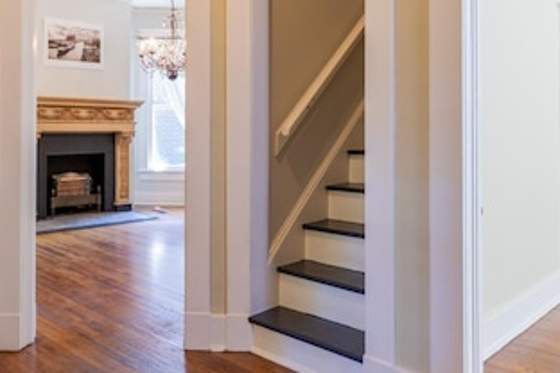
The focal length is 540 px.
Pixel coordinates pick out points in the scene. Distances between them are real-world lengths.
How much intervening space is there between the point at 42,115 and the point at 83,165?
3.48 ft

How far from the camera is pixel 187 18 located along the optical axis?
2.71 metres

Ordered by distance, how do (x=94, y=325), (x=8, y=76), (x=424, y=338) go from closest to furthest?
1. (x=424, y=338)
2. (x=8, y=76)
3. (x=94, y=325)

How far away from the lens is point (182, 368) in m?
2.65

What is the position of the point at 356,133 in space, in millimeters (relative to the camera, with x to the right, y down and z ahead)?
(487, -354, 3484)

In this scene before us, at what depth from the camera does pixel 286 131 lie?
2.88 m

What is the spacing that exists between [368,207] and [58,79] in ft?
19.5

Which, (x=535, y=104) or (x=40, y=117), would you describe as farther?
(x=40, y=117)

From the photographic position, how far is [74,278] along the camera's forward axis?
4.16 m

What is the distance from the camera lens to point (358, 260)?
2.93m

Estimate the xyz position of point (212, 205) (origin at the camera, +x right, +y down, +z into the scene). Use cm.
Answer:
(-36, 9, 281)

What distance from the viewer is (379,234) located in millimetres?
2263

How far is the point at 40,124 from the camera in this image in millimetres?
6548

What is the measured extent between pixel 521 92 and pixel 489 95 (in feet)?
1.64

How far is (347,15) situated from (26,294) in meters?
2.49

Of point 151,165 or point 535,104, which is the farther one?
point 151,165

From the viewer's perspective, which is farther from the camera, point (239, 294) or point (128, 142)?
point (128, 142)

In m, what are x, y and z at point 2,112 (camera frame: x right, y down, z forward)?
(-1.44, -0.39, 2.67)

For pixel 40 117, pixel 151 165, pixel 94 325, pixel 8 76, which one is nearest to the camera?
pixel 8 76

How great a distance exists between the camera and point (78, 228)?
619 cm

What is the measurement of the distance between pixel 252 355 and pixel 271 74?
4.78ft

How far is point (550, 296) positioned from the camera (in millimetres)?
3683

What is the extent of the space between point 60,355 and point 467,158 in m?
2.16
